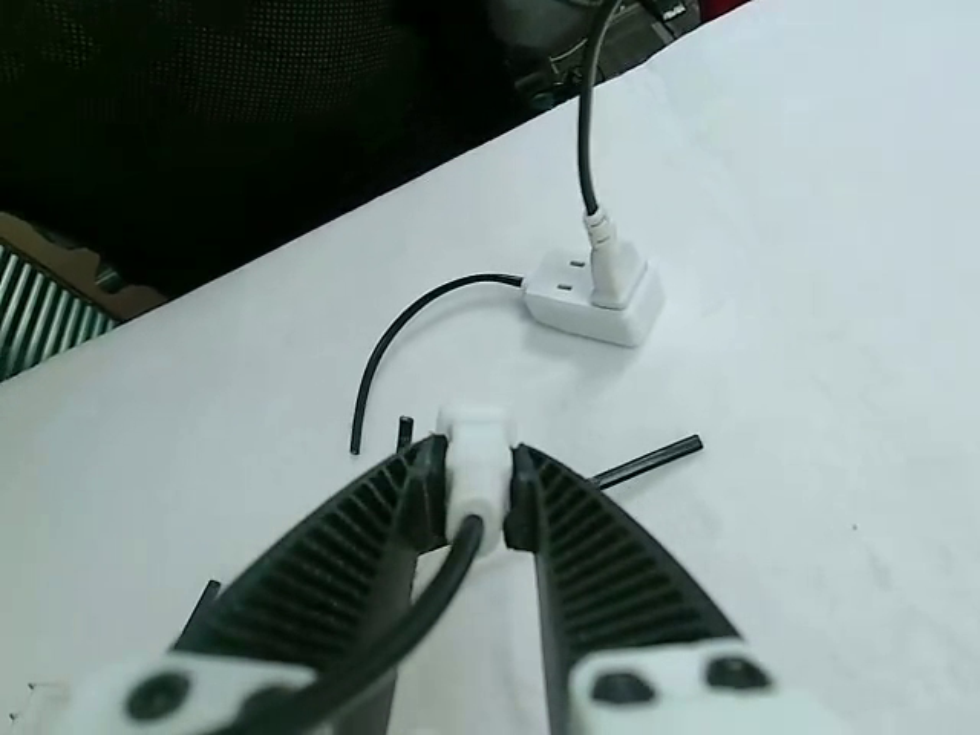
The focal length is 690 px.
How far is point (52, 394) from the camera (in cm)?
42.3
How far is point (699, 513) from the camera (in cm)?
22.0
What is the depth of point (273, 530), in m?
0.291
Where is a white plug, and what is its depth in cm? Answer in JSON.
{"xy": [476, 434], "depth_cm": 14.2}
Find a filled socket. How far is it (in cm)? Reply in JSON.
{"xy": [590, 311], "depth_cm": 25.6}
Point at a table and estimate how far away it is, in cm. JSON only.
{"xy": [827, 507], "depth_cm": 20.5}
